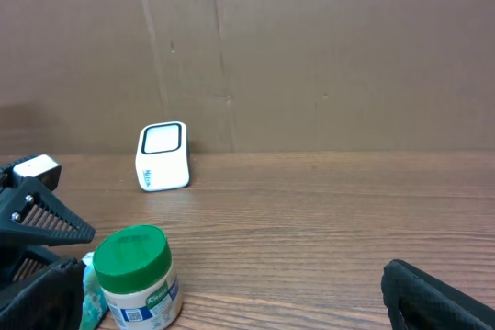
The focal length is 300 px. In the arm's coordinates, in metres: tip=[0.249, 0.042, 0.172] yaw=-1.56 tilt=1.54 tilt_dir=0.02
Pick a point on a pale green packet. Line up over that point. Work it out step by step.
Pale green packet: at (95, 307)
Where the gripper would land: below the image
Error right in the image ≈ -0.160 m
Error up in the image ≈ 0.126 m
Image right, in the arm's axes = (cos(yaw), sin(yaw)) = (cos(-1.56), sin(-1.56)) = (0.011, -1.000)
Image up, in the arm's axes = (-sin(yaw), cos(yaw)) = (1.000, 0.011)
Move = error right × image right + error up × image up = -0.160 × (0.011, -1.000) + 0.126 × (1.000, 0.011) = (0.124, 0.161) m
New position = tip + move = (0.249, 0.042) + (0.124, 0.161) = (0.373, 0.203) m
Length of the move = √(0.124² + 0.161²) = 0.203 m
Already lined up (within 0.02 m)? 0.203 ≥ 0.02, so no
